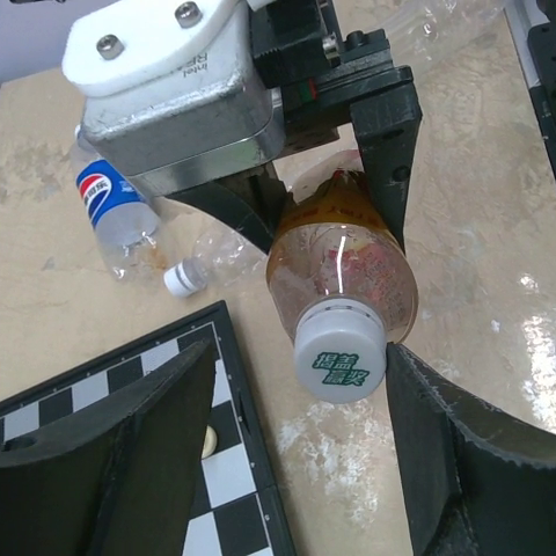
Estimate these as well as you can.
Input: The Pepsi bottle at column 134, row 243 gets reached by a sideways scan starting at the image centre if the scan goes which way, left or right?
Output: left
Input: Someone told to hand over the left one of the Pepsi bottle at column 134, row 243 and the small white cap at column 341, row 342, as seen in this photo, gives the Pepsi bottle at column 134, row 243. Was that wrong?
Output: no
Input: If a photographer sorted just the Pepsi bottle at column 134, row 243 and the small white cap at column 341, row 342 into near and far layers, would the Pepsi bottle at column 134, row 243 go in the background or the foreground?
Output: the background
